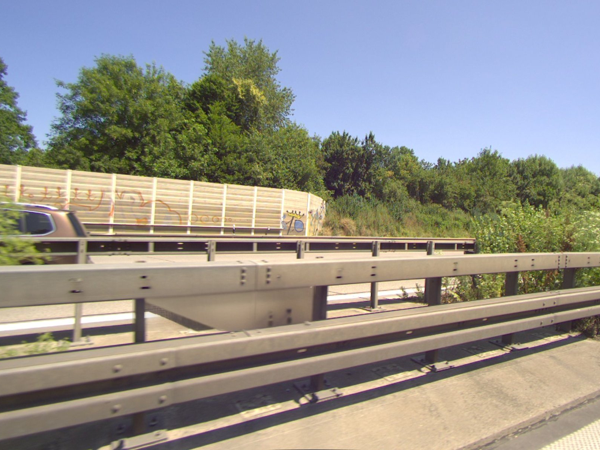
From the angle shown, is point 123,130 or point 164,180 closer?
point 164,180

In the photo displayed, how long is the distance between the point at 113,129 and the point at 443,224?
101 feet

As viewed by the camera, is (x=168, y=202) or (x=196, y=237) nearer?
(x=196, y=237)

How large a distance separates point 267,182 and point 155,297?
27391mm

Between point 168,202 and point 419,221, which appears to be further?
point 419,221

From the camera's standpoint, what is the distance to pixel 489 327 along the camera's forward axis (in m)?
3.42

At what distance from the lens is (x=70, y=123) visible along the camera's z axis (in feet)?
85.0

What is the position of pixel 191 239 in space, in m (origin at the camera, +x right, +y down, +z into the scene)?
(-1.31, 0.18, 4.55)

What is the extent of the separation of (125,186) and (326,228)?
15.2 meters

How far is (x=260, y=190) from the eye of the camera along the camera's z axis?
2415cm

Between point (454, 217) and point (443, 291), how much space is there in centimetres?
3613

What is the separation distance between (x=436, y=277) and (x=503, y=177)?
5285 cm

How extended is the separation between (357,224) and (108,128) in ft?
64.7

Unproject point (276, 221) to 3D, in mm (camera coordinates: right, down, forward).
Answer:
(-1515, -196, 24857)

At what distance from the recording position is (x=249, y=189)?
2375cm

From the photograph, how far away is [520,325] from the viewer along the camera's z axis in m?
3.66

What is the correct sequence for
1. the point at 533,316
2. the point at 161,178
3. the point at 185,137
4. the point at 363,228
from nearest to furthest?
the point at 533,316
the point at 161,178
the point at 185,137
the point at 363,228

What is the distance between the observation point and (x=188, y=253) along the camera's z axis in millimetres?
4591

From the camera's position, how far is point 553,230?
6.03 metres

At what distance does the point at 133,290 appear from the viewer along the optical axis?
2147mm

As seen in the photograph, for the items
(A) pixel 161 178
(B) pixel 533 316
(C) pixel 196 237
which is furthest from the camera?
(A) pixel 161 178

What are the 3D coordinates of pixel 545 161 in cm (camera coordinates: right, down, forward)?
(3622, -904, 5304)

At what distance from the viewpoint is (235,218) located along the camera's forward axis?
76.5 ft
